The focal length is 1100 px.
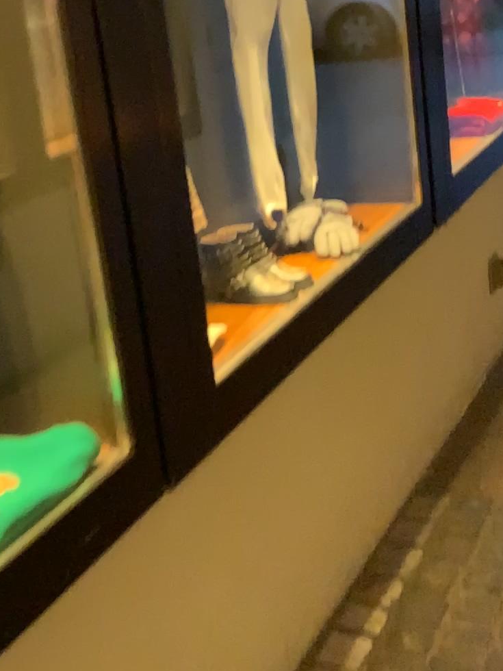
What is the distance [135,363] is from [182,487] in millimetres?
257

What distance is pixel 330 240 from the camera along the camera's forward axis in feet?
7.63

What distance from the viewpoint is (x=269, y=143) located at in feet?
8.00

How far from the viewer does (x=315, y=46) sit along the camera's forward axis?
101 inches

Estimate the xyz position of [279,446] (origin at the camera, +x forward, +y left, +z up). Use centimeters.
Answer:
(204, -5, -20)

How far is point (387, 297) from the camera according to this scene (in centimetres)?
245

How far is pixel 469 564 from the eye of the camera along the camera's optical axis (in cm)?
236

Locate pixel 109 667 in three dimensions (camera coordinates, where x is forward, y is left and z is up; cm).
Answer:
(154, 19, -44)

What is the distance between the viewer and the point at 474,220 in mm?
3121

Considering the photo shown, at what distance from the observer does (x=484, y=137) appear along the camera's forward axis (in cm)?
311

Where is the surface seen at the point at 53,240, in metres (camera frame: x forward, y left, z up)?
(1.54, 0.28, 0.13)

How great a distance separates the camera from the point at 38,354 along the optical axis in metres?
1.64

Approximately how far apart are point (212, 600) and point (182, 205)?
653mm

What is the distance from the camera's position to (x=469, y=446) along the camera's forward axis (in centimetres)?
292
